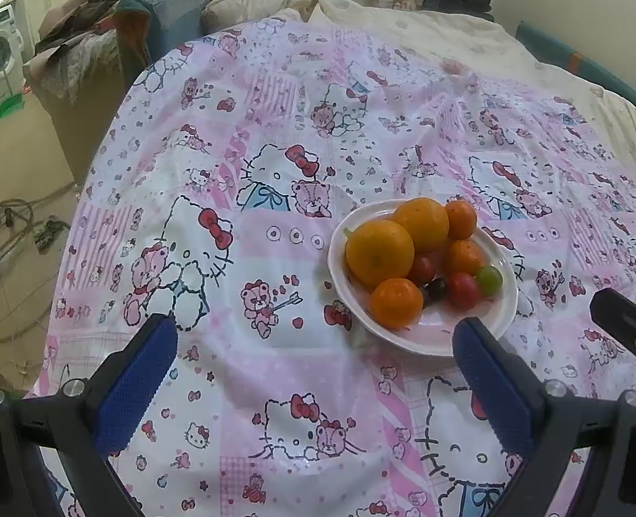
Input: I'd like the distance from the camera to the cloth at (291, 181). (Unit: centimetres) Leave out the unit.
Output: 37.2
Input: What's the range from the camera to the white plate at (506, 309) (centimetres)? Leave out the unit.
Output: 27.9
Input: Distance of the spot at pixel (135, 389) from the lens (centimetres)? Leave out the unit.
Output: 7.6
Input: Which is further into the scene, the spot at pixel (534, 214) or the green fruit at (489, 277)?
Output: spot at pixel (534, 214)
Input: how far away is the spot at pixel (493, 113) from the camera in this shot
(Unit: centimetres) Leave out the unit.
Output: 56.7
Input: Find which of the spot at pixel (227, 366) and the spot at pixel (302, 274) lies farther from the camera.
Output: spot at pixel (302, 274)
